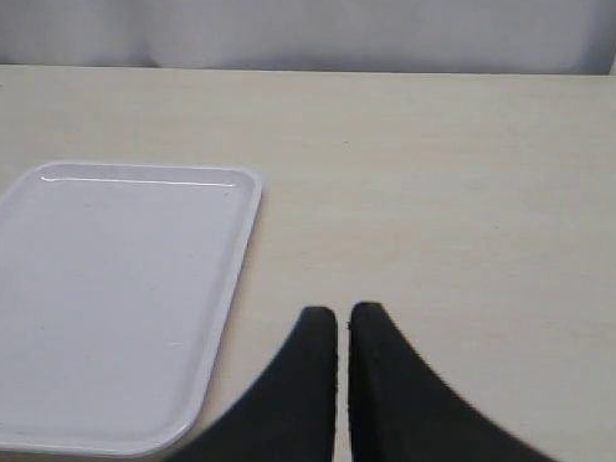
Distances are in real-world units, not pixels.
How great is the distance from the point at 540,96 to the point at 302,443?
602 millimetres

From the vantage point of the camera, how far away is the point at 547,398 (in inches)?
12.80

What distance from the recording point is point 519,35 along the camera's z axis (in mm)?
616

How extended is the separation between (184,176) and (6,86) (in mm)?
282

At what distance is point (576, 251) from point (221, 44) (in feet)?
1.387

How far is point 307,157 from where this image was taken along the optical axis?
52.2 cm

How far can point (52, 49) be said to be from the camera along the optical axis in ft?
2.232

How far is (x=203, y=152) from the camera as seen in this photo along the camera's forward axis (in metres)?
0.531

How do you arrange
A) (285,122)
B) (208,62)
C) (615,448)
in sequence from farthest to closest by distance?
(208,62)
(285,122)
(615,448)

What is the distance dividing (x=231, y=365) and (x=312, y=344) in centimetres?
25.9

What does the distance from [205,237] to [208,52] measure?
0.304 m

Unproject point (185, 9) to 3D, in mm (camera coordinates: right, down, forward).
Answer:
(-127, -230, 633)

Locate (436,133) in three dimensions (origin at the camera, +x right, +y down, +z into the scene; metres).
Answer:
(0.116, -0.088, 0.548)

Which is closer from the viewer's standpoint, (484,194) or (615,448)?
(615,448)

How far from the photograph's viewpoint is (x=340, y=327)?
11.9cm

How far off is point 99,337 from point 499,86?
1.514 ft

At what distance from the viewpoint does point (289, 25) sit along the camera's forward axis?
63.3cm

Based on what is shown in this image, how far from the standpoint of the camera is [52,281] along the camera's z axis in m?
0.406

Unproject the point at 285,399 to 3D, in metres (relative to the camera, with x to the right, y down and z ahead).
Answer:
(-0.003, 0.022, 0.081)

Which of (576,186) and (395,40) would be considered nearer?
(576,186)

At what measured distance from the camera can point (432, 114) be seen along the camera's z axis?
22.75 inches

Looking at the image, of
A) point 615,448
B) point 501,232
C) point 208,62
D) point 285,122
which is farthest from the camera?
point 208,62

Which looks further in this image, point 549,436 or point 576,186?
point 576,186
